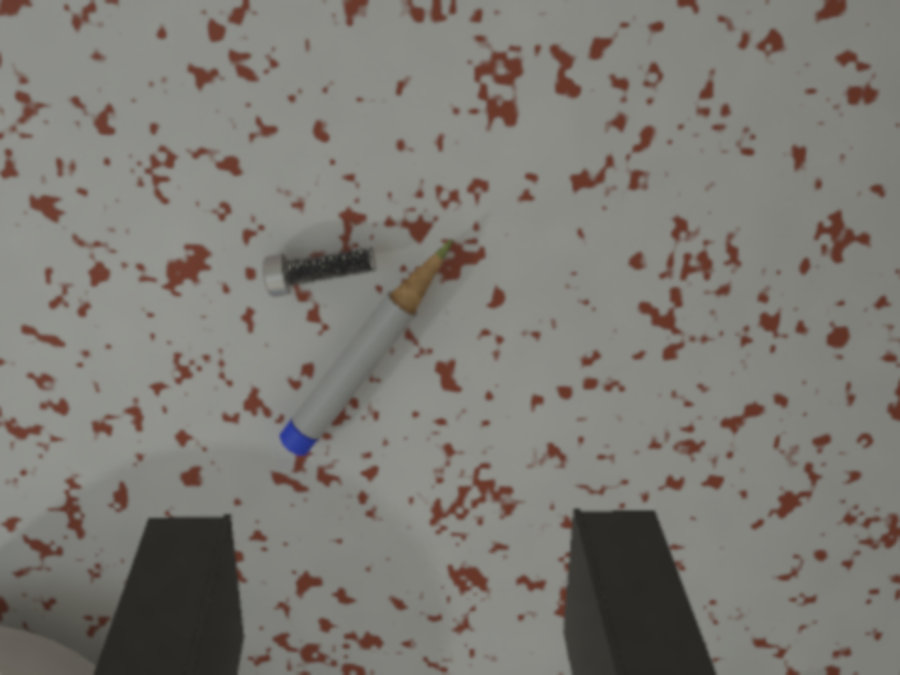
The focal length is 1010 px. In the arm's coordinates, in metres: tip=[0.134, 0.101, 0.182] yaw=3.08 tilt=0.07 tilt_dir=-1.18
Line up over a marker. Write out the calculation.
Marker: at (360, 359)
Going straight down, the gripper lands at: (420, 151)
Gap right in the picture: about -0.017 m
Gap up in the picture: about -0.061 m
Picture right, in the arm's axes = (cos(yaw), sin(yaw)) = (cos(3.08), sin(3.08)) = (-0.998, 0.062)
Picture up, in the arm's axes = (-sin(yaw), cos(yaw)) = (-0.062, -0.998)
Move = gap right * picture right + gap up * picture up = -0.017 * (-0.998, 0.062) + (-0.061) * (-0.062, -0.998) = (0.021, 0.060) m
Target = tip + move = (0.134, 0.101) + (0.021, 0.060) = (0.155, 0.161) m
Length of the move = sqrt(0.021^2 + 0.060^2) = 0.064 m
Lined up already (within 0.02 m)? 0.064 >= 0.02, so no
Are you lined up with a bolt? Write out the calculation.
Bolt: at (314, 269)
Going straight down, the gripper lands at: (420, 151)
Gap right in the picture: about -0.031 m
Gap up in the picture: about -0.033 m
Picture right, in the arm's axes = (cos(yaw), sin(yaw)) = (cos(3.08), sin(3.08)) = (-0.998, 0.062)
Picture up, in the arm's axes = (-sin(yaw), cos(yaw)) = (-0.062, -0.998)
Move = gap right * picture right + gap up * picture up = -0.031 * (-0.998, 0.062) + (-0.033) * (-0.062, -0.998) = (0.033, 0.031) m
Target = tip + move = (0.134, 0.101) + (0.033, 0.031) = (0.167, 0.132) m
Length of the move = sqrt(0.033^2 + 0.031^2) = 0.045 m
Lined up (within 0.02 m)? 0.045 >= 0.02, so no
